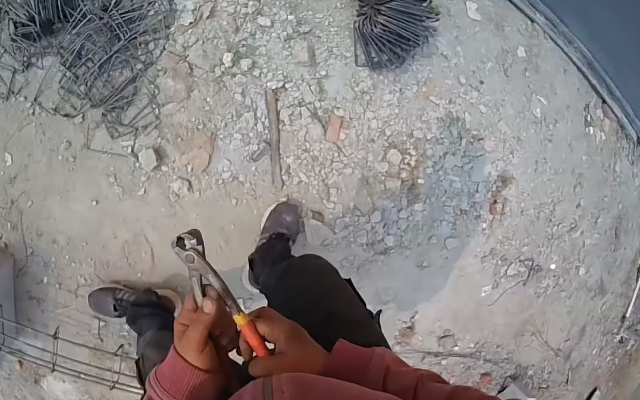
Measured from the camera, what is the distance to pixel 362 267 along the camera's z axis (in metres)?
1.23

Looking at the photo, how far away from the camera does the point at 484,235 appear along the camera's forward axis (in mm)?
1370

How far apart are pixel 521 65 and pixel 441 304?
1014 mm

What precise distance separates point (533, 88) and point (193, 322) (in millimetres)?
1460

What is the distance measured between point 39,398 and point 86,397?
0.24 meters

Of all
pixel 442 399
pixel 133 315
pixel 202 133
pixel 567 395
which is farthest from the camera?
pixel 567 395

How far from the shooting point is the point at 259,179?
42.31 inches

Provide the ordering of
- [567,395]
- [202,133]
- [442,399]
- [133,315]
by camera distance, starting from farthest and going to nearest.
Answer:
[567,395], [202,133], [133,315], [442,399]

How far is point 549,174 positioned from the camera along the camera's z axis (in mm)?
1377

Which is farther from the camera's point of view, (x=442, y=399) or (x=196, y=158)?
(x=196, y=158)

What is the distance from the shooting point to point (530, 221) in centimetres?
141.4

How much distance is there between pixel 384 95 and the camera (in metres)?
1.09

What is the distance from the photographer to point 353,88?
1.06 metres

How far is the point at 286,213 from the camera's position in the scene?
103.8cm

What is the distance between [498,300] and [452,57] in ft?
3.54

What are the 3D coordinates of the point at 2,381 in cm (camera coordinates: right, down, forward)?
(-126.2, 70.4, 90.5)

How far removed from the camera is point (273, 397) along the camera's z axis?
241 mm

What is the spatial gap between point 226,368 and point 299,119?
826 millimetres

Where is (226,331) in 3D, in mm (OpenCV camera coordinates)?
(-103, 146, 379)

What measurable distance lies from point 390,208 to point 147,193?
2.504ft

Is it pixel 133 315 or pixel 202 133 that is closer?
pixel 133 315

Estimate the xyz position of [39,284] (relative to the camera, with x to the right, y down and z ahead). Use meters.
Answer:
(-0.921, 0.264, 0.920)
